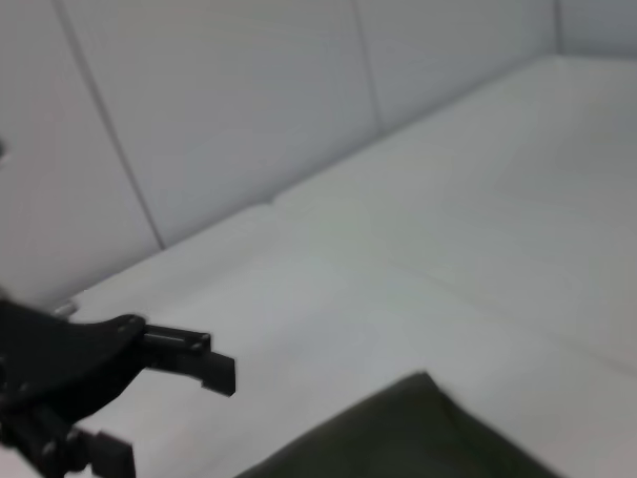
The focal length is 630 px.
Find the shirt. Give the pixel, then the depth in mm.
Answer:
[425, 438], 450 mm

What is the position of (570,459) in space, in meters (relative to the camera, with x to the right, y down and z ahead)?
(0.158, 0.139, 0.402)

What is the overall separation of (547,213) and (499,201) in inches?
2.58

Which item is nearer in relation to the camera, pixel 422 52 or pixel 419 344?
pixel 419 344

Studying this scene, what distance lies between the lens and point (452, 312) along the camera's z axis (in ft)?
1.861

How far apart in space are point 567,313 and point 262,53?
1.793 ft

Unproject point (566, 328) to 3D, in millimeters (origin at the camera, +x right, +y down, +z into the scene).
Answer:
(197, 71, 508)

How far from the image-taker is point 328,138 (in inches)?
38.20

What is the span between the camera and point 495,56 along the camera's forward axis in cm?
107.6

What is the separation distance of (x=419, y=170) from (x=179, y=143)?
32.5 centimetres

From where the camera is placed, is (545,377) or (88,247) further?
(88,247)

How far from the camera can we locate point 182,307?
71.7 cm

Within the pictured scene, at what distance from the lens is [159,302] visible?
74.4 cm

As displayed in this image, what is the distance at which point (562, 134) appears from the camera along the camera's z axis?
83.4cm

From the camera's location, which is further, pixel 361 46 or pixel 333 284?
pixel 361 46

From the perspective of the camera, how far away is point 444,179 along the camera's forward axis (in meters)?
0.817

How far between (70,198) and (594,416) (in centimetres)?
64.6

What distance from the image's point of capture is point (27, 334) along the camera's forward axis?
0.379m
